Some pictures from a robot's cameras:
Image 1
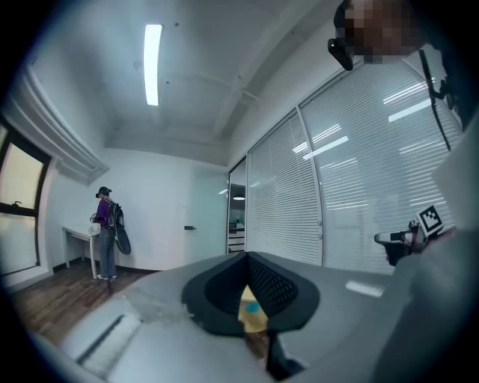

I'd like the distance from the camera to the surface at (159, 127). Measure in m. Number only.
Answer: 2.04
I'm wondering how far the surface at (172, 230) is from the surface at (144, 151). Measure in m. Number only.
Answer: 1.81
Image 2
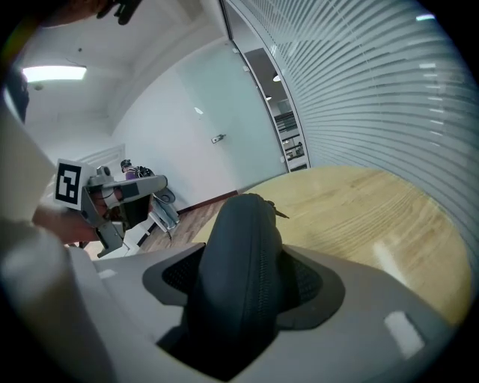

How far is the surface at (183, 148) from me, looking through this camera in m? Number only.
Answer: 1.66
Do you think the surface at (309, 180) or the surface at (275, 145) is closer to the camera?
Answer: surface at (309, 180)
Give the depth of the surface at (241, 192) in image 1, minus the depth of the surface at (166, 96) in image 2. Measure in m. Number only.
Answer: 1.95
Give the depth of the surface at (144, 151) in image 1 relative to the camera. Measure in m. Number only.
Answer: 1.95
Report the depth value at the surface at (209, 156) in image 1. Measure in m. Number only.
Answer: 2.63
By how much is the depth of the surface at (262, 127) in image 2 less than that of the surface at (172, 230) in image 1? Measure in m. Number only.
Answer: 0.50
